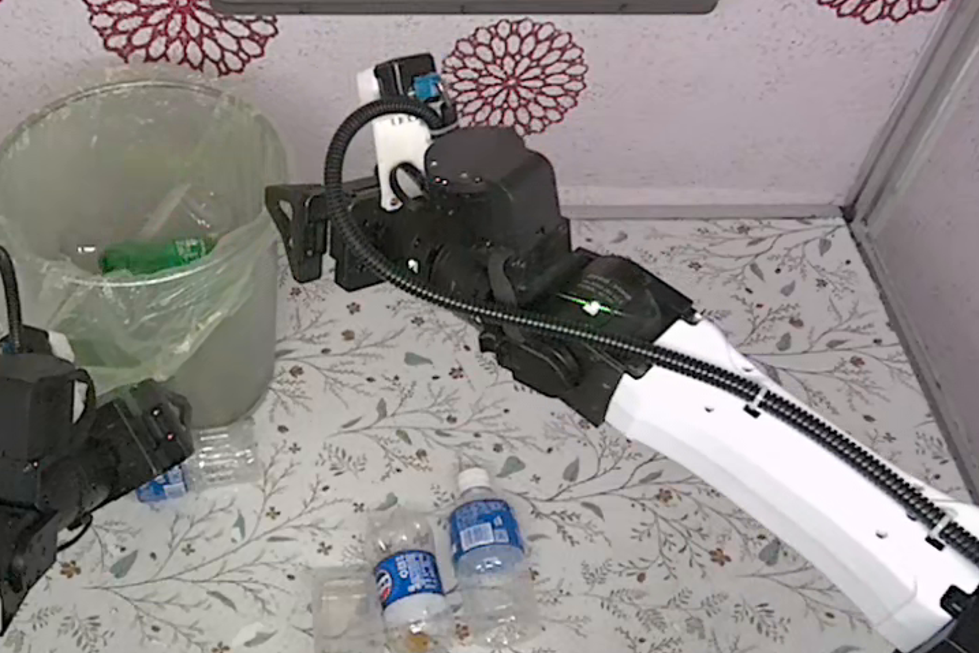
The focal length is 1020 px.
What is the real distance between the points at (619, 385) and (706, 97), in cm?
75.5
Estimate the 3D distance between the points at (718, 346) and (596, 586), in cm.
47.5
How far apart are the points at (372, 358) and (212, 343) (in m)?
0.273
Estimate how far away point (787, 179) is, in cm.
125.4
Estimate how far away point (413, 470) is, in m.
1.011
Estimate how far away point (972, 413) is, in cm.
109.8
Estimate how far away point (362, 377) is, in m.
1.084
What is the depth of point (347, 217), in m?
0.633
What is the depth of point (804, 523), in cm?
48.9
